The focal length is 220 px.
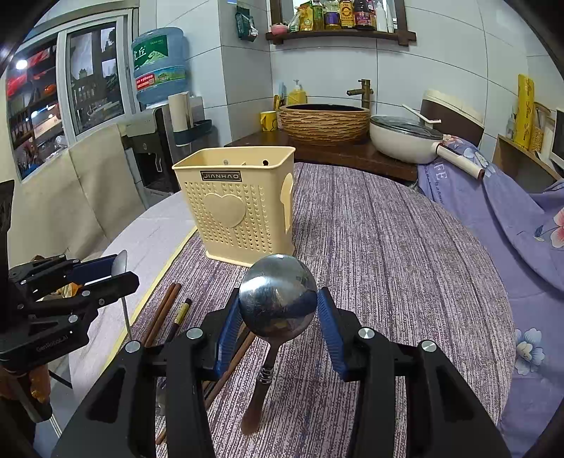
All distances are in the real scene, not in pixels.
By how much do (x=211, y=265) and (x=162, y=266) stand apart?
9.1 cm

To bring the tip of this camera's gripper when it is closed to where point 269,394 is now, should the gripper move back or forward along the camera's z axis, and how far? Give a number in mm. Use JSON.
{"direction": "forward", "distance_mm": 43}

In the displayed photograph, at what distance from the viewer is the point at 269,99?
41.68 inches

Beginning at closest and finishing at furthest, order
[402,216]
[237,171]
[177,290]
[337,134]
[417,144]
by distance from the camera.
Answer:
[237,171]
[177,290]
[402,216]
[417,144]
[337,134]

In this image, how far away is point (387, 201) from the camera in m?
0.43

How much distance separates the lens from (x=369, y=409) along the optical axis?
41mm

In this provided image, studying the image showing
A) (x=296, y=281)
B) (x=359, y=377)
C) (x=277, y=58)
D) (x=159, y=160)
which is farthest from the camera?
(x=277, y=58)

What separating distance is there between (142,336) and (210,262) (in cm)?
15.6

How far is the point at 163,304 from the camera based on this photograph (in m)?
0.26

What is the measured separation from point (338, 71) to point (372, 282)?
1.08 meters

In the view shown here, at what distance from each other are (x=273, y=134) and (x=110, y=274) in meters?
0.98

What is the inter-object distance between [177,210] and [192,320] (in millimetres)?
300

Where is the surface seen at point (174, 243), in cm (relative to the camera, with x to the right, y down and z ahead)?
(-19.7, 1.2, 36.4)

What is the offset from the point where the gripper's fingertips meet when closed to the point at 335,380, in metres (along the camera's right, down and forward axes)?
(0.053, 0.107, 0.048)

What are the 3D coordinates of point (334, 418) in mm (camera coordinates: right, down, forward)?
(49, 169, 146)

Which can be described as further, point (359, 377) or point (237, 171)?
point (237, 171)

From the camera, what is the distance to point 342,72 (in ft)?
2.73

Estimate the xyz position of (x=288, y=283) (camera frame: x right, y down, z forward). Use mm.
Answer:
(3, 25, 115)

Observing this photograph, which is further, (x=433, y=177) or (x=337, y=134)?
(x=337, y=134)

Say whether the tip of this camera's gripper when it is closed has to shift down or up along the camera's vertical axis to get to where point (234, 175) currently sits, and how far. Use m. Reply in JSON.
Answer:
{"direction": "up", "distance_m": 0.101}

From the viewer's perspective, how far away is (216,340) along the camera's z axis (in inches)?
2.99

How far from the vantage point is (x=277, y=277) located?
0.12 metres

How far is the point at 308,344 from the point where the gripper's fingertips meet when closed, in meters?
0.12

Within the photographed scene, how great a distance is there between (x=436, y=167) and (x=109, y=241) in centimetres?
151.2

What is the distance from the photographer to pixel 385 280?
0.27m

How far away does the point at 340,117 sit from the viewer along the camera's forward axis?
0.66 metres

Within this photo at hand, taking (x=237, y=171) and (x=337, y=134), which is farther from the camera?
(x=337, y=134)
